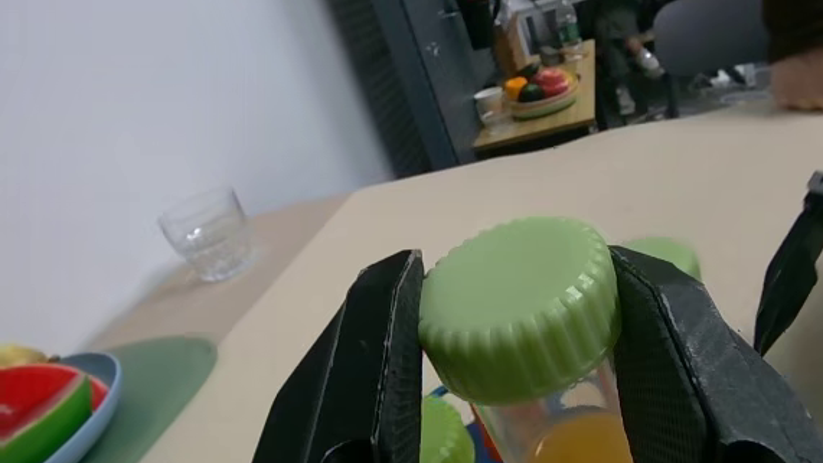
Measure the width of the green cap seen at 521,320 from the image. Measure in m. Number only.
0.029
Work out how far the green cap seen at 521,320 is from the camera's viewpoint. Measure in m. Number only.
0.076
